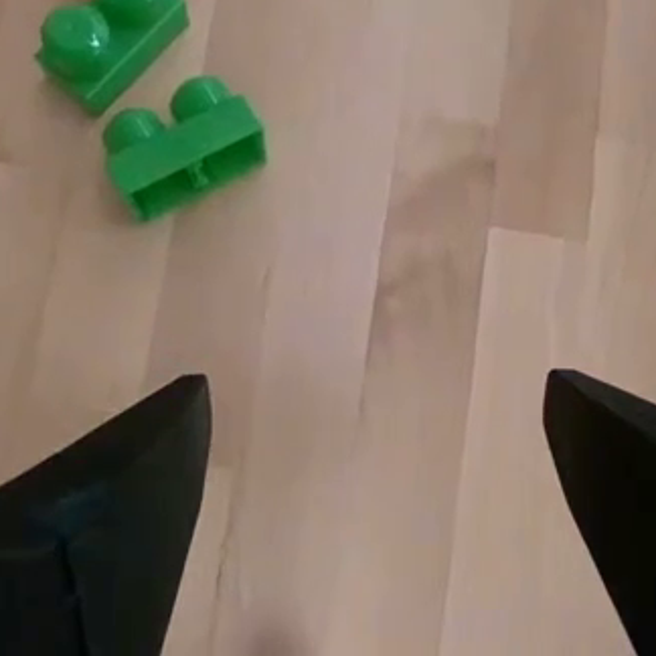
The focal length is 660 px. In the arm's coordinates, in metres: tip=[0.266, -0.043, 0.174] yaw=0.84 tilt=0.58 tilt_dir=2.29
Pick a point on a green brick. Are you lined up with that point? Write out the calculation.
Green brick: at (104, 37)
Where the gripper would land: (294, 425)
Offset right in the picture ≈ -0.080 m
Offset up in the picture ≈ 0.152 m
Picture right, in the arm's axes = (cos(yaw), sin(yaw)) = (cos(0.84), sin(0.84)) = (0.667, 0.745)
Picture up, in the arm's axes = (-sin(yaw), cos(yaw)) = (-0.745, 0.667)
Move = offset right × picture right + offset up × picture up = -0.080 × (0.667, 0.745) + 0.152 × (-0.745, 0.667) = (-0.167, 0.042) m
Target = tip + move = (0.266, -0.043) + (-0.167, 0.042) = (0.099, -0.001) m
Length of the move = √((-0.167)² + 0.042²) = 0.172 m
Lined up (within 0.02 m)? 0.172 ≥ 0.02, so no
